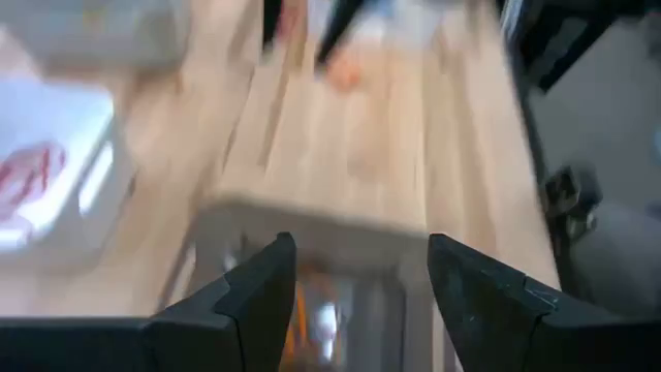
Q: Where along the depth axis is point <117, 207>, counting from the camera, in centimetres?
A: 31.3 cm.
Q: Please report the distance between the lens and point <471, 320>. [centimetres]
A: 8.0 cm.
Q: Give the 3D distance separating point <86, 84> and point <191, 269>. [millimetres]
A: 292 mm.
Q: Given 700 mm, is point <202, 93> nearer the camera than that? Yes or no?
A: Yes.
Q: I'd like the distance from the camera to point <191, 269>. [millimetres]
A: 254 mm.
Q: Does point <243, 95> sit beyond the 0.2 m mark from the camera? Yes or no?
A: Yes.
